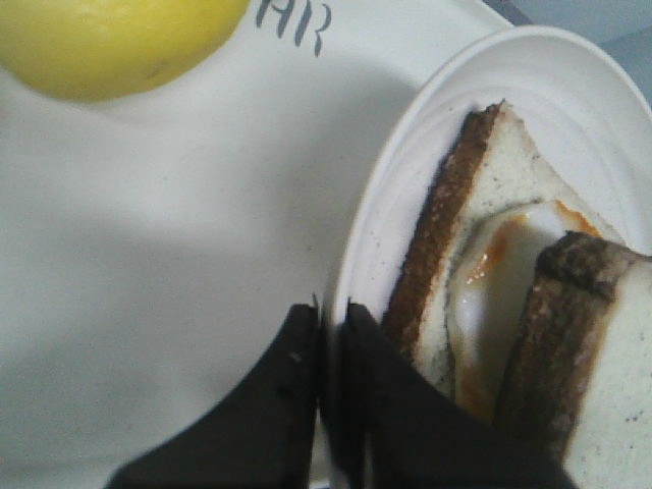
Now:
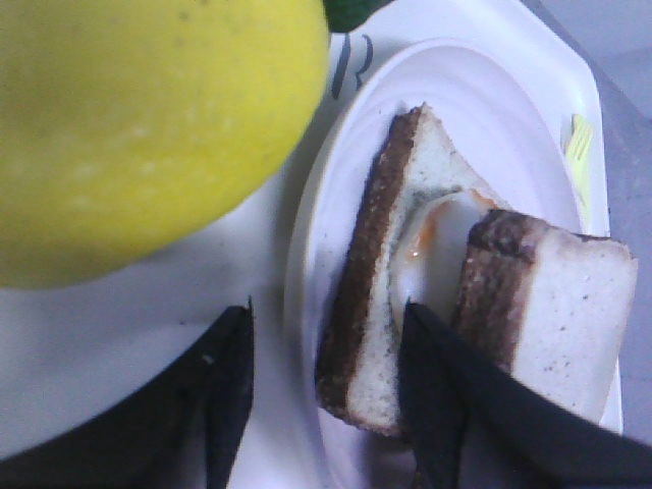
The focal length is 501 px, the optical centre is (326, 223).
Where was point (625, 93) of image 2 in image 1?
hidden
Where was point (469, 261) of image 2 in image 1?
moved
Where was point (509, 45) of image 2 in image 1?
[463, 26]
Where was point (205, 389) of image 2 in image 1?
on the gripper
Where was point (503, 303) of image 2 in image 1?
moved
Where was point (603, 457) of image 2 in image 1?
on the gripper
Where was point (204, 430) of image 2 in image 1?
on the gripper
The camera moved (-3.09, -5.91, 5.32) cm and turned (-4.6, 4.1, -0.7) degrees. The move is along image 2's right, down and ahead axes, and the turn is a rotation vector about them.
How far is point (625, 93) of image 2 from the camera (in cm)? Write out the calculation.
Same point in image 1: hidden, so can't triangulate
Depth by eye ≈ 41.0 cm
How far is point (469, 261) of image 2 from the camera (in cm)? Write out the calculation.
Same point in image 1: it moved, so can't triangulate
Depth by eye ≈ 14.8 cm
